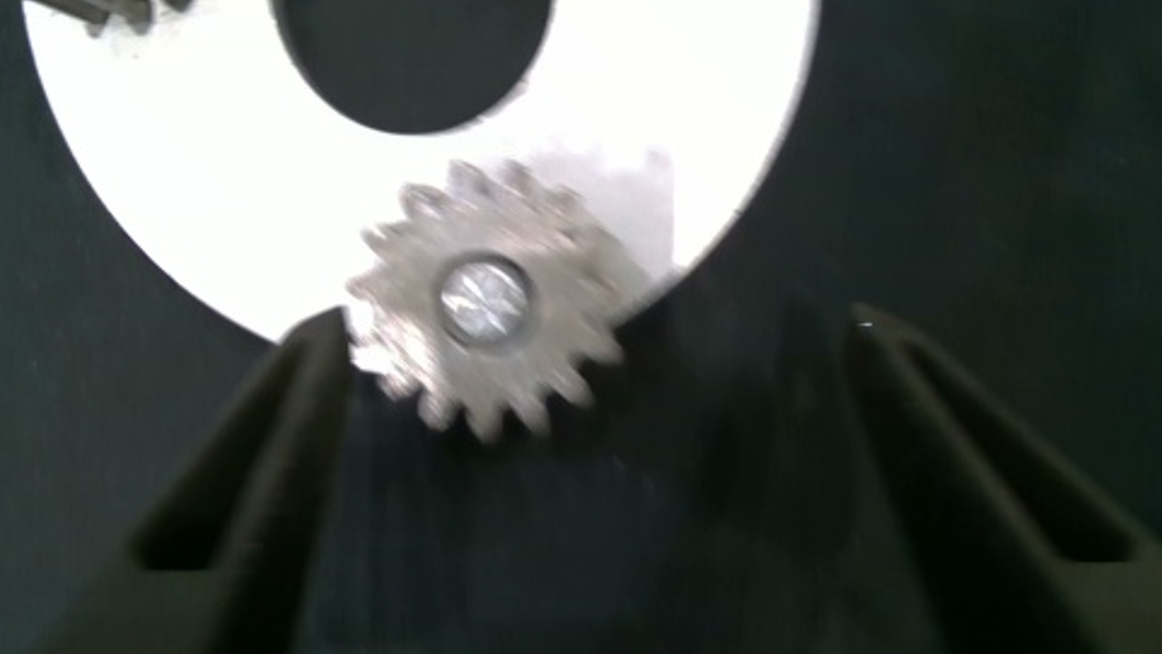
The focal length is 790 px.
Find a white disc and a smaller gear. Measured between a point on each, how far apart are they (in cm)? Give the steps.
White disc: at (242, 179), depth: about 14.1 cm
Smaller gear: at (484, 293), depth: about 12.8 cm
Gap across the image: about 4.9 cm
Depth gap = 14.1 - 12.8 = 1.3 cm
Straight-line distance = sqrt(gap across the image^2 + depth gap^2) = sqrt(4.9^2 + 1.3^2) = 5.1 cm
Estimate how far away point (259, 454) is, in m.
0.09
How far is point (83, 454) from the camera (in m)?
0.16
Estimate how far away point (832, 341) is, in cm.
15.2
